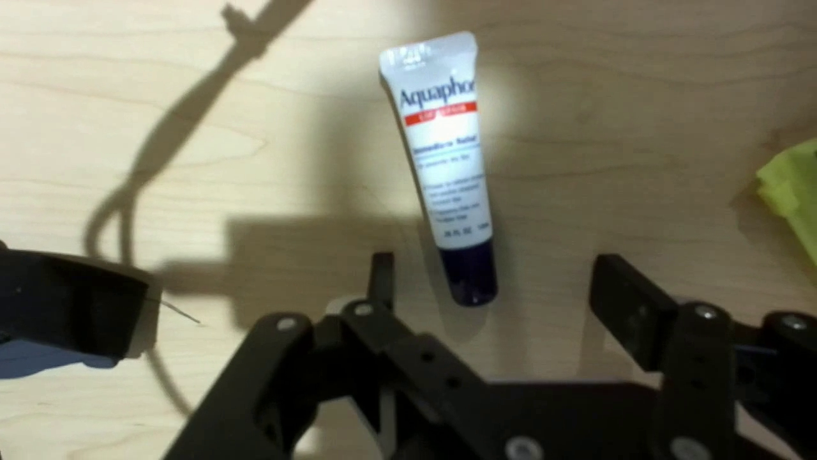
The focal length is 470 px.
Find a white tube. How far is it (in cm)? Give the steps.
Location: (447, 160)
Opposite edges: (427, 40), (447, 282)
Size in the image = √((447 − 427)² + (282 − 40)²) = 243 px
Real size ≈ 7.7 cm
Depth = focal length × real size / size in the image = 470 × 7.7 / 243 = 14.9 cm
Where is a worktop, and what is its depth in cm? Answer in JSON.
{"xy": [638, 211], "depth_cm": 16.0}
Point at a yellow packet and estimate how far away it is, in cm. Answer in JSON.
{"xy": [791, 184], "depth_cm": 14.7}
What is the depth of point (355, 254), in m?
0.170
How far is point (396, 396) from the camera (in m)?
0.097
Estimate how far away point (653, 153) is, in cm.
15.4
